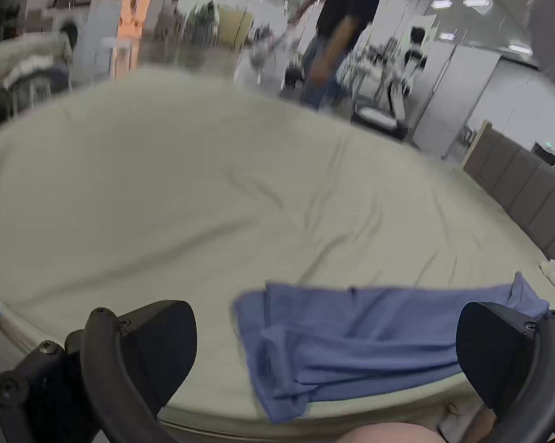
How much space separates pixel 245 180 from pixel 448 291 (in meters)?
0.45

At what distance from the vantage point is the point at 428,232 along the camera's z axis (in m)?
0.52

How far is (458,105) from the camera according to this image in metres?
2.20

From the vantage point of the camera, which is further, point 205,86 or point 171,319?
point 205,86

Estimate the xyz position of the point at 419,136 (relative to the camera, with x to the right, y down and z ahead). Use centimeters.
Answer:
(215.1, -128.0, 302.4)

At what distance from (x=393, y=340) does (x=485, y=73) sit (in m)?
3.33

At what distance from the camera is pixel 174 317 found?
0.283 feet

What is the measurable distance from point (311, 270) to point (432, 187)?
2.493 ft

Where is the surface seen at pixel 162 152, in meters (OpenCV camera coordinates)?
(-0.239, -0.130, 0.443)

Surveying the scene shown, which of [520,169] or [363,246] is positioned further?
[520,169]

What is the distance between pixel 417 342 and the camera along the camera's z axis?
26.2 cm

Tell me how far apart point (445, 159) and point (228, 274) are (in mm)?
3273

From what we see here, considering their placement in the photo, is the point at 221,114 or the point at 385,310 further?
the point at 221,114

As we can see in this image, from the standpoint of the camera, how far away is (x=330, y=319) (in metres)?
0.28

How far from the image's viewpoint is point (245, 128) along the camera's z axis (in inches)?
25.51

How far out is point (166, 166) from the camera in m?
0.42

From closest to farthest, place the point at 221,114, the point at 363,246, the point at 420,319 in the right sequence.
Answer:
the point at 420,319, the point at 363,246, the point at 221,114

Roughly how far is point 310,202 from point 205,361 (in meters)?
0.34

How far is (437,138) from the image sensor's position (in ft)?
8.58

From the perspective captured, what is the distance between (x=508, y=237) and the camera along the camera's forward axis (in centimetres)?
68.4

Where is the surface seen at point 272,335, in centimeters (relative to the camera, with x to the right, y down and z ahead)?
(-1.0, 12.6, 24.8)

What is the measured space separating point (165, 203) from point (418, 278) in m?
0.45

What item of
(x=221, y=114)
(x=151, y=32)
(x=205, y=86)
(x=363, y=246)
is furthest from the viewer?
(x=151, y=32)
